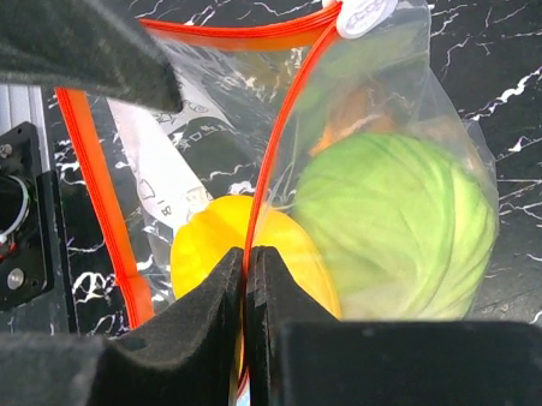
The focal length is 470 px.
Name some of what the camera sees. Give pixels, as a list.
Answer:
- zipper [272,151]

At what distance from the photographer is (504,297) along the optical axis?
0.299 meters

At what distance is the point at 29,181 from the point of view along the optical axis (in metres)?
0.486

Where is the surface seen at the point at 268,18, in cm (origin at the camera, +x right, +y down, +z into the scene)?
(-0.2, -17.1, 43.7)

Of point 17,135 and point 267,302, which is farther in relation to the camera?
point 17,135

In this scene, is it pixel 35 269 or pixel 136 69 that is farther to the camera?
pixel 35 269

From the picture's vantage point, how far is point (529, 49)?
1.106 ft

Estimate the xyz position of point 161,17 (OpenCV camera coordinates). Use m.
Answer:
(-0.115, -0.194, 0.493)

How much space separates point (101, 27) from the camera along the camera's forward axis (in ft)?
0.269

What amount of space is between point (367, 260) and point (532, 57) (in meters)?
0.236

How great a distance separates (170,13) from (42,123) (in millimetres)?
184

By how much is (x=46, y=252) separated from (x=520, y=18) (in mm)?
454

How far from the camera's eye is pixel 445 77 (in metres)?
0.355

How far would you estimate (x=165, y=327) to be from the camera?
81 mm

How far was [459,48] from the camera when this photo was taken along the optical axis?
1.173ft

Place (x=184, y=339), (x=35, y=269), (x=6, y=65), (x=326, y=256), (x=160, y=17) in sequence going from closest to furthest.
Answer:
(x=184, y=339) < (x=6, y=65) < (x=326, y=256) < (x=35, y=269) < (x=160, y=17)

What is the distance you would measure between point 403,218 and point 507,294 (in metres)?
0.137

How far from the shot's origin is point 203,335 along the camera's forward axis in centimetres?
7.6
